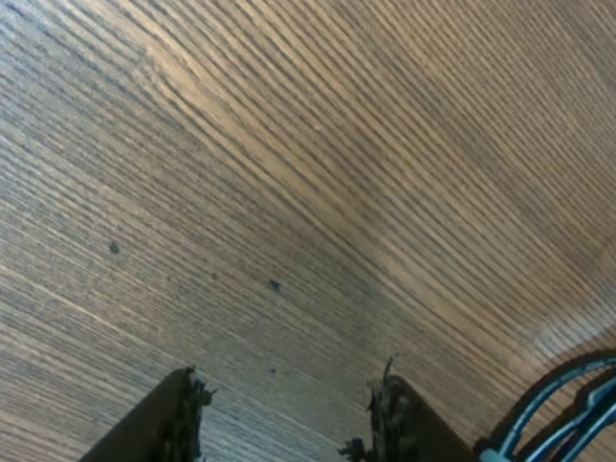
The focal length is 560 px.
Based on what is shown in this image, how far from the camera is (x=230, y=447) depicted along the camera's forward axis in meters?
0.18

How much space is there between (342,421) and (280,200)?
3.13 inches

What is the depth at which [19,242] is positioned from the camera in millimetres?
140

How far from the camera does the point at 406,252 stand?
17.9 centimetres

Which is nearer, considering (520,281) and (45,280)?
(45,280)

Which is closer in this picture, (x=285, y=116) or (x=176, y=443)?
(x=176, y=443)

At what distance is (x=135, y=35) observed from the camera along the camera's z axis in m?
0.14

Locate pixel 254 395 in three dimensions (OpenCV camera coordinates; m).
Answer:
(-0.017, 0.051, 0.175)

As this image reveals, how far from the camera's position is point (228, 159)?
0.15m

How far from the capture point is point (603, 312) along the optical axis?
216 millimetres

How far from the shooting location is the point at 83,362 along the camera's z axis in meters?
0.15

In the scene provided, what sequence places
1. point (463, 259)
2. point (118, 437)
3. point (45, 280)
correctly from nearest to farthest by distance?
point (118, 437) < point (45, 280) < point (463, 259)

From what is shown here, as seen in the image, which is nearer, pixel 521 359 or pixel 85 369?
pixel 85 369

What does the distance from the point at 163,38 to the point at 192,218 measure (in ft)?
0.16

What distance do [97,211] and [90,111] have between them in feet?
0.08

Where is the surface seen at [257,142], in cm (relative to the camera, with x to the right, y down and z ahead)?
(-1.4, -2.4, 15.3)

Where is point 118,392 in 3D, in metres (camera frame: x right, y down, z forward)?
(-0.054, 0.046, 0.160)

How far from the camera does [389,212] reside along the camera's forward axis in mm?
173

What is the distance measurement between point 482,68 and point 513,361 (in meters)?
0.11

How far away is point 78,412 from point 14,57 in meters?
0.10

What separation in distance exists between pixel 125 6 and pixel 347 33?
5.9 cm

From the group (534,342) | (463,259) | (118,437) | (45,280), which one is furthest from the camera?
(534,342)

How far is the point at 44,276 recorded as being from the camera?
14.4 cm
